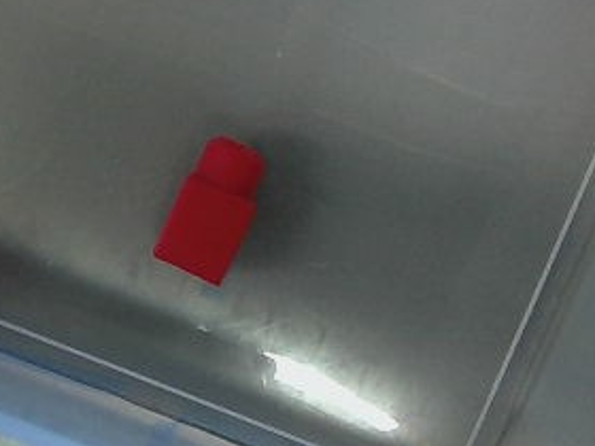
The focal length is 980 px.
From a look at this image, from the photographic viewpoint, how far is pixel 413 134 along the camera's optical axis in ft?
1.448

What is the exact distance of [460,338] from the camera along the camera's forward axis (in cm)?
45.7

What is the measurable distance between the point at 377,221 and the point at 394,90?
0.194ft

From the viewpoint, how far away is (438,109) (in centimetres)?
44.1

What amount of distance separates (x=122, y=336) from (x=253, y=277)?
65 mm

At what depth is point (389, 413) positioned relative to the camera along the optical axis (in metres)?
0.459

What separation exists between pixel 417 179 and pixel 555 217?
6.4 cm

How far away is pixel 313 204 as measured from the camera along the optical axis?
1.449 feet

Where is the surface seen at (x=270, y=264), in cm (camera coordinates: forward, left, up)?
(44.4, 1.2, -1.9)

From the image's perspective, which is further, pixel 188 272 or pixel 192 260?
pixel 188 272

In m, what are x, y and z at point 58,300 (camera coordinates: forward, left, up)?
(0.436, 0.107, -0.035)

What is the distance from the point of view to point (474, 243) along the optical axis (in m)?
0.451

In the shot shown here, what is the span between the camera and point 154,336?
443 mm

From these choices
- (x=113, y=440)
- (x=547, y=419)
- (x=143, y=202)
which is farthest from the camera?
(x=547, y=419)

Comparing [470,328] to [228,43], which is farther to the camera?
[470,328]

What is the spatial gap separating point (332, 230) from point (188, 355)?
0.087 m

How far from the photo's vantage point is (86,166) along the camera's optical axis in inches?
16.89

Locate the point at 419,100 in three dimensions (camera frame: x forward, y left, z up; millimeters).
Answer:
(439, -53, 54)

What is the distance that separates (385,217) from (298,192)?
4.1 centimetres

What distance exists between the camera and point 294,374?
452 millimetres

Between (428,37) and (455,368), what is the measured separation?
0.492 ft

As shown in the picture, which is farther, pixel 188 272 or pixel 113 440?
pixel 188 272

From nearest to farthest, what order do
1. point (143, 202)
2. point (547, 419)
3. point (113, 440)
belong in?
point (113, 440)
point (143, 202)
point (547, 419)
